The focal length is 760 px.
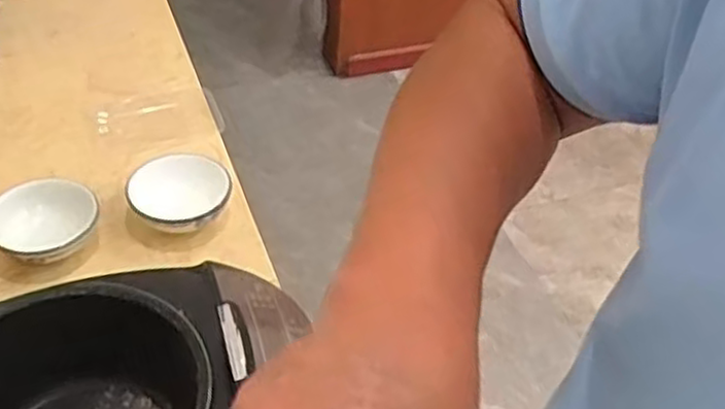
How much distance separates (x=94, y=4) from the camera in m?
1.260

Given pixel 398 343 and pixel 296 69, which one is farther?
pixel 296 69

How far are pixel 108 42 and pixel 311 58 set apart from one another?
5.689 feet

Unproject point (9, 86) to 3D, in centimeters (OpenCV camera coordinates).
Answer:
(-50.7, -17.0, 107.8)

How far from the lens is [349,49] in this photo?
2.706 metres

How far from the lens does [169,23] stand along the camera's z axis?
1.249m

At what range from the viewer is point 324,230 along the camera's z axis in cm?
214.5

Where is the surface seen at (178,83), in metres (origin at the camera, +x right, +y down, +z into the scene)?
(-0.269, -0.176, 1.102)

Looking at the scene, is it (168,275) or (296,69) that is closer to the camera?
(168,275)

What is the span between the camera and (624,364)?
0.316m

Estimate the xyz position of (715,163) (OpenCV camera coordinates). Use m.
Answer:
(0.121, -0.014, 0.262)

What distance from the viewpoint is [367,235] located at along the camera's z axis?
339 mm

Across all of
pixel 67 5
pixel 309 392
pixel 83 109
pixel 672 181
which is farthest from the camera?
pixel 67 5

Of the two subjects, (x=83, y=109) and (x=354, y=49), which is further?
(x=354, y=49)

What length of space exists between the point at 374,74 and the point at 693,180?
2.672 m

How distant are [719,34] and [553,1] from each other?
0.367 ft

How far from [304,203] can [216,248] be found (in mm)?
1376

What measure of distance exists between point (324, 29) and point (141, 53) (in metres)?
1.702

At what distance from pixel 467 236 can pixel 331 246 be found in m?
1.734

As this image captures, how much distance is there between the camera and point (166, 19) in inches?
49.26

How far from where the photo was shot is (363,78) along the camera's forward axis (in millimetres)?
2871

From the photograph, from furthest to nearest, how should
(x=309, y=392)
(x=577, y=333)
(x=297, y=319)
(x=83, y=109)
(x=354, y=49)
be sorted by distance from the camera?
(x=354, y=49), (x=577, y=333), (x=83, y=109), (x=297, y=319), (x=309, y=392)

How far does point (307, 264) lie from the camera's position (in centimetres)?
194.7
